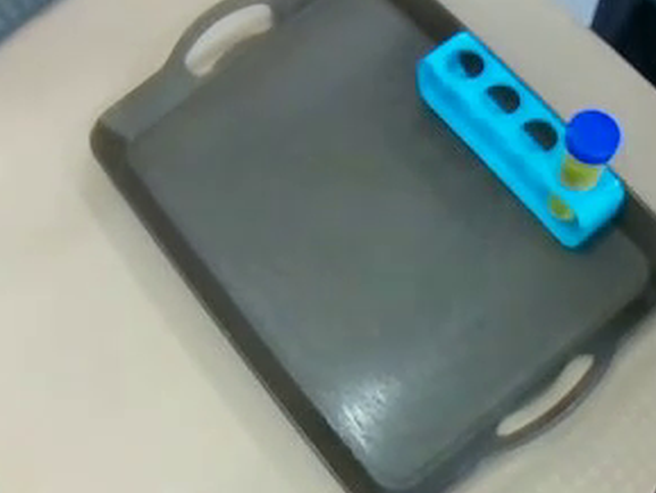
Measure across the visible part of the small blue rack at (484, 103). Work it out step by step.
Physical span ≈ 17.3 cm
Edges: (435, 51), (602, 224)
Span in pixels = sqrt((602 - 435)^2 + (224 - 51)^2) = 240 px
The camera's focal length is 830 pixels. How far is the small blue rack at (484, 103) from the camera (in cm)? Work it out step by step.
Depth = focal length * physical span / span in pixels = 830 * 17.3 / 240 = 59.8 cm
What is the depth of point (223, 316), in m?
0.570
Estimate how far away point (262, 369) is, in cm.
55.5
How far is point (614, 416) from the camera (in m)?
0.553
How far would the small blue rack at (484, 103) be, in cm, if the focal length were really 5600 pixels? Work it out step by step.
Depth = focal length * physical span / span in pixels = 5600 * 17.3 / 240 = 403.7 cm
